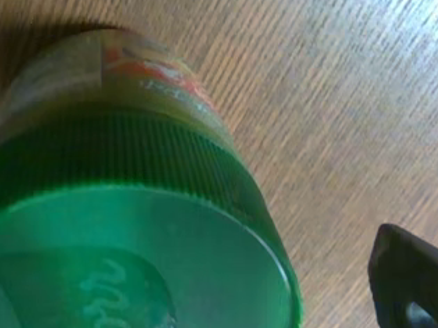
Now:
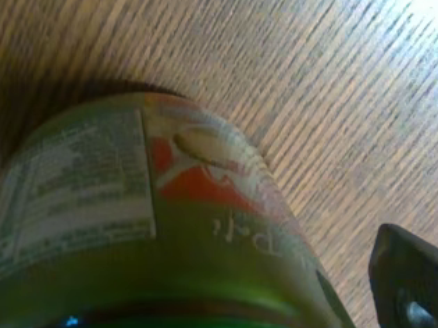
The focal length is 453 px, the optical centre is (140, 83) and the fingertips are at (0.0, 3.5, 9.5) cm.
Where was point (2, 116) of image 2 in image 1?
[4, 54]
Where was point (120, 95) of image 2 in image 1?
[89, 30]
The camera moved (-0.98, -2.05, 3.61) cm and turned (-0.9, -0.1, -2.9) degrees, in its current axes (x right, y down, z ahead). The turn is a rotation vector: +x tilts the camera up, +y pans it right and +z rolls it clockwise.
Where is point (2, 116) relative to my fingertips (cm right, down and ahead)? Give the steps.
Match in image 1: (4, 54)
Lens distortion: small
Corrected for the turn = (4, 54) rotated by (0.9, 0.1, 2.9) degrees = (7, 40)
Parallax in y = 40 − 116 = -76 px
Pixels from centre = 40 − 83 = -43 px
Depth = (focal length × move down − pixels from centre × move ahead) ÷ parallax = (453 × (-2.05) − (-43) × 3.61) ÷ (-76) = (-928.65 − (-155.23)) ÷ (-76) = -773.42 ÷ (-76) = 10.2 cm
Right of the camera = (x − centre x) × depth ÷ focal length = (2 − 140) × 10.2 ÷ 453 = -3.1 cm
Down from the camera = (y − centre y) × depth ÷ focal length = (116 − 83) × 10.2 ÷ 453 = 0.7 cm
Offset = (right, down, depth) − fingertips = (-3.1, 0.7, 10.2) − (0.0, 3.5, 9.5) = (-3.1, -2.8, 0.7) cm
Between the fingers? no
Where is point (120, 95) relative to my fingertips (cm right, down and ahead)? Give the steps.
Match in image 1: (89, 30)
Lens distortion: small
Corrected for the turn = (89, 30) rotated by (0.9, 0.1, 2.9) degrees = (93, 20)
Parallax in y = 20 − 95 = -75 px
Pixels from centre = 20 − 83 = -63 px
Depth = (focal length × move down − pixels from centre × move ahead) ÷ parallax = (453 × (-2.05) − (-63) × 3.61) ÷ (-75) = (-928.65 − (-227.43)) ÷ (-75) = -701.22 ÷ (-75) = 9.3 cm
Right of the camera = (x − centre x) × depth ÷ focal length = (120 − 140) × 9.3 ÷ 453 = -0.4 cm
Down from the camera = (y − centre y) × depth ÷ focal length = (95 − 83) × 9.3 ÷ 453 = 0.2 cm
Offset = (right, down, depth) − fingertips = (-0.4, 0.2, 9.3) − (0.0, 3.5, 9.5) = (-0.4, -3.3, -0.2) cm
Between the fingers? no
